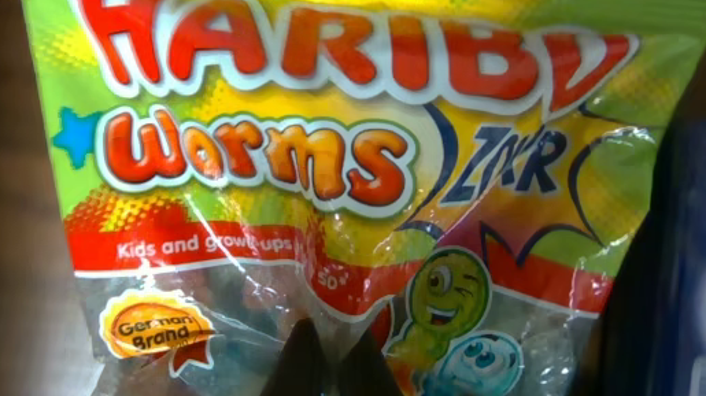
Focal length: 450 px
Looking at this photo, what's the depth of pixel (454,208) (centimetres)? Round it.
9 cm.
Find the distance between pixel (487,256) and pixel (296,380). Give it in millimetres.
49 mm.
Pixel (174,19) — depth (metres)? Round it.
0.09 m.
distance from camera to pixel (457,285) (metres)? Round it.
0.09 m.
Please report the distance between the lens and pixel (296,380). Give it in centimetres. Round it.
7 cm.
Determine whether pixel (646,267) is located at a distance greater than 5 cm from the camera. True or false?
True.
